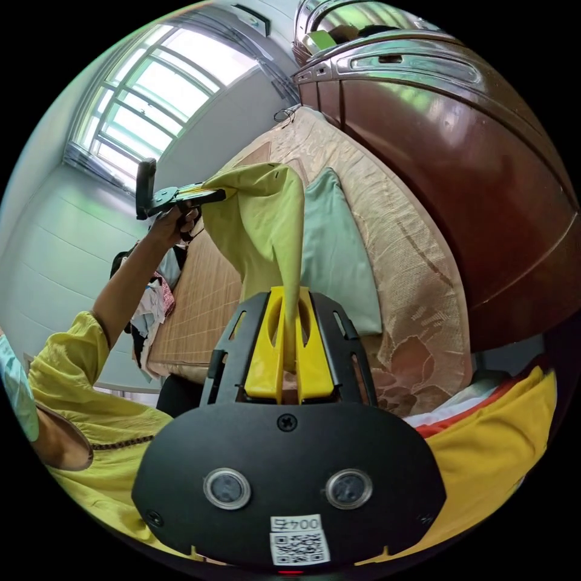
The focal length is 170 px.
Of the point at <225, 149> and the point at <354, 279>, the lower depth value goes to the point at <354, 279>.
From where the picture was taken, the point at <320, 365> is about 0.069 metres away.
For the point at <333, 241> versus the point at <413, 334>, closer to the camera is the point at <413, 334>.
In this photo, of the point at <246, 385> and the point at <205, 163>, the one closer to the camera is the point at <246, 385>.
